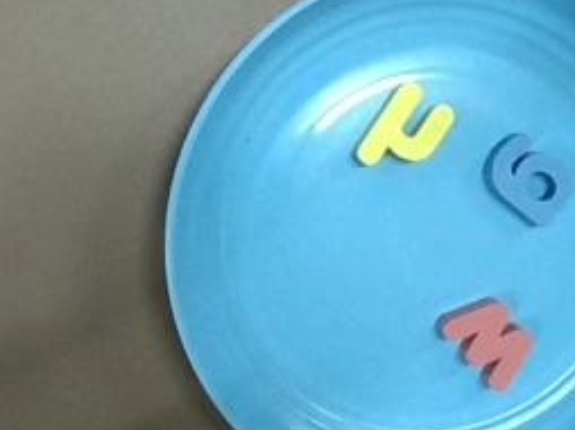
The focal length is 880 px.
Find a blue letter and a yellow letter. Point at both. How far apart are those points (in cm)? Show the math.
Blue letter: pixel (528, 175), depth ≈ 31.5 cm
Yellow letter: pixel (395, 123), depth ≈ 30.9 cm
Gap in the image plane ≈ 5.2 cm
Depth gap = 31.5 - 30.9 = 0.6 cm
Straight-line distance = sqrt(gap in the image plane^2 + depth gap^2) = sqrt(5.2^2 + 0.6^2) = 5.2 cm
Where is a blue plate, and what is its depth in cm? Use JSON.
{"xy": [277, 372], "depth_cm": 31.7}
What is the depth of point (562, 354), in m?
0.33
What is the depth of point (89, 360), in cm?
32.0
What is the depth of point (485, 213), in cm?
32.2
